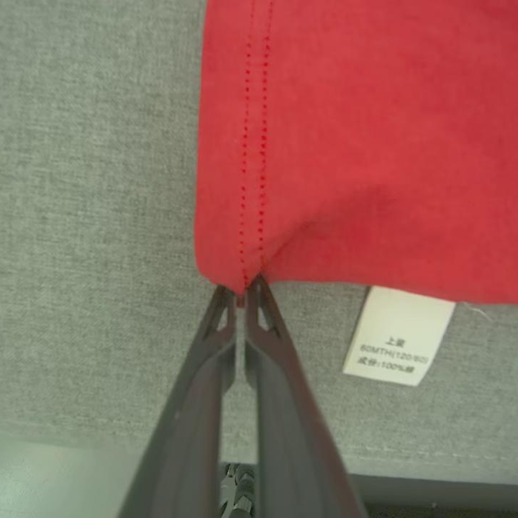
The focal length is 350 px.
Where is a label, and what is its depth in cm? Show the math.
Position in the image: (402, 322)
Endpoints: (357, 323), (436, 350)
Apparent size = √((436 - 357)² + (350 - 323)²) = 83 px
Physical size ≈ 2.7 cm
Depth = focal length · physical size / apparent size = 350 · 2.7 / 83 = 11.4 cm
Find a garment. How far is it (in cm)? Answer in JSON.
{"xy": [447, 157], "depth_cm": 9.4}
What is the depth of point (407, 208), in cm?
9.6
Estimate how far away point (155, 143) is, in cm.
9.7
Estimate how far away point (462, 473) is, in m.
0.122
